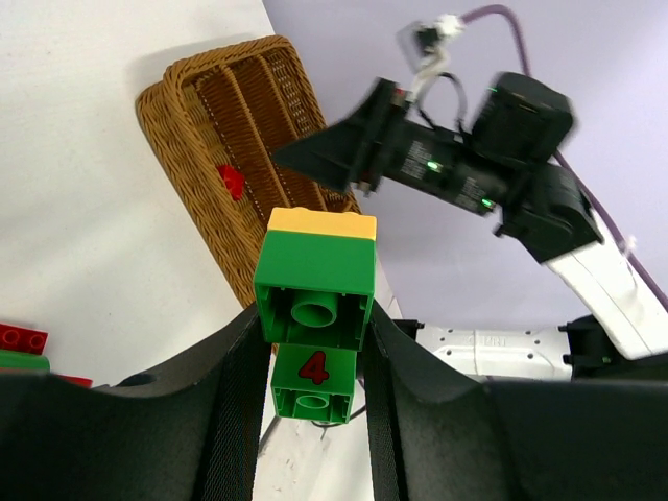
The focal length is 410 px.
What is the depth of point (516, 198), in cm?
35.2
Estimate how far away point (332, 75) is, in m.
0.713
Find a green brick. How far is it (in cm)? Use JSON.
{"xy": [314, 279], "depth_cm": 10.3}
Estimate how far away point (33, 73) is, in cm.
32.6
